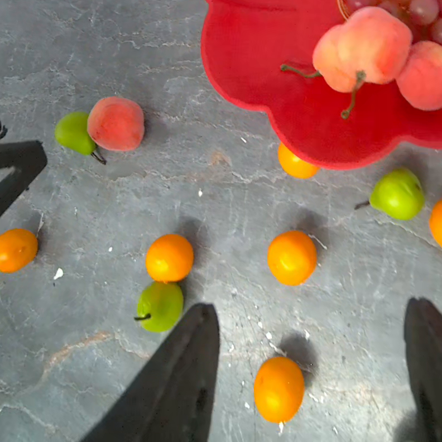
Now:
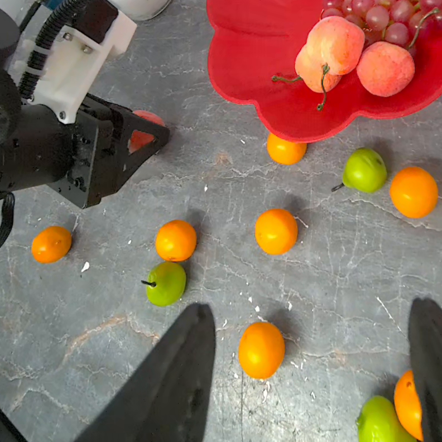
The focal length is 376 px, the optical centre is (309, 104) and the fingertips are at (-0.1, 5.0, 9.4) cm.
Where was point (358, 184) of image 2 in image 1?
[392, 211]
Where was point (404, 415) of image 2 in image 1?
out of view
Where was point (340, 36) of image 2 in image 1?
[385, 41]
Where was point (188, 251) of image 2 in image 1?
[185, 270]
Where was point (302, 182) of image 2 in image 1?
[319, 195]
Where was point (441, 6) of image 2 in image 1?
out of view
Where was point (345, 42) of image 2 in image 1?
[392, 49]
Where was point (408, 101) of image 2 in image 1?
out of view
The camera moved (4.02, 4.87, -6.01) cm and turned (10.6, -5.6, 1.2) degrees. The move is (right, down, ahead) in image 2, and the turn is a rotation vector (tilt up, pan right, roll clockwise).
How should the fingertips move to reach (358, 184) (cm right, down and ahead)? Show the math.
Same point in image 1: (392, 211)
Lens distortion: small
With the camera's turn undone = (392, 211) rotated by (-10.6, 5.6, -1.2) degrees = (443, 293)
Shift in y = 293 - 184 = 109 px
Pixels from centre = 293 - 104 = 189 px
Depth = (focal length × move down - pixels from centre × move ahead) / shift = (376 × 4.87 - 189 × (-6.01)) / 109 = (1831.12 - (-1135.89)) / 109 = 2967.01 / 109 = 27.2 cm
Right of the camera ≈ 3.6 cm
Down from the camera ≈ 5.4 cm
Offset = (right, down, depth) - fingertips = (3.6, 5.4, 27.2) - (-0.1, 5.0, 9.4) = (3.7, 0.4, 17.8) cm
Is that point where the fingertips would close? no
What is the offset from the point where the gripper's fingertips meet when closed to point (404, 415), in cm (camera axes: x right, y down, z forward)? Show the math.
Same point in image 1: out of view, so can't triangulate
Depth ≈ 21.4 cm
Right of the camera ≈ 5.5 cm
Down from the camera ≈ 16.6 cm
Offset = (right, down, depth) - fingertips = (5.5, 16.6, 21.4) - (-0.1, 5.0, 9.4) = (5.6, 11.6, 12.0) cm
Is that point where the fingertips would close? no
